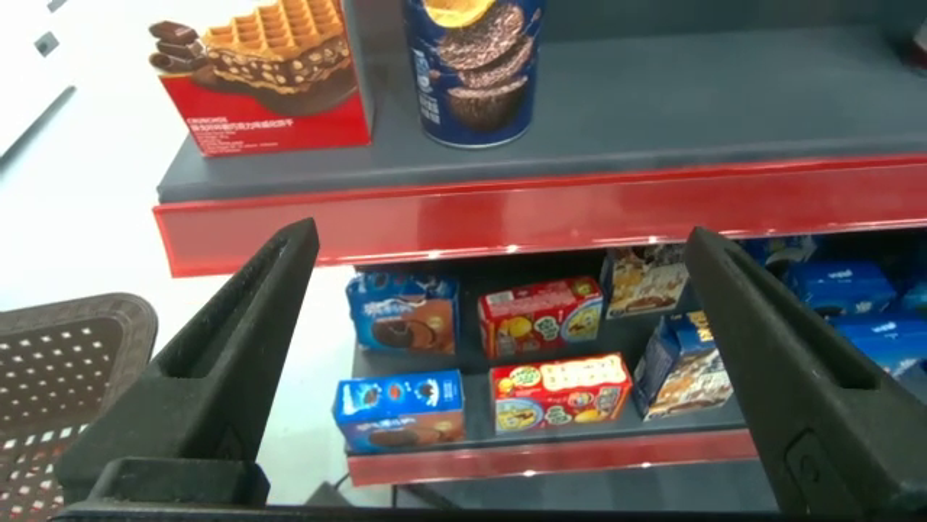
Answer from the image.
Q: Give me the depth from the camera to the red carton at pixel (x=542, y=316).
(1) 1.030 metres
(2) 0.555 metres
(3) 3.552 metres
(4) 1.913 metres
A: 2
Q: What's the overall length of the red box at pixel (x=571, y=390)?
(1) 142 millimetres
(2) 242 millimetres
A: 1
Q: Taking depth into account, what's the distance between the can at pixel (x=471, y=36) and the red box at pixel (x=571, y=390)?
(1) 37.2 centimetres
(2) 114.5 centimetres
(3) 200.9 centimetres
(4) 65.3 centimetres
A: 1
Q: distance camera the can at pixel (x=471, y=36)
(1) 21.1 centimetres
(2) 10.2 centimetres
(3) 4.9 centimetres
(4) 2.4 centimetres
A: 1
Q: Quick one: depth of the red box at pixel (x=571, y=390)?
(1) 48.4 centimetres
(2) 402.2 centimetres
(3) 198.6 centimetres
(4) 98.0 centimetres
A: 1
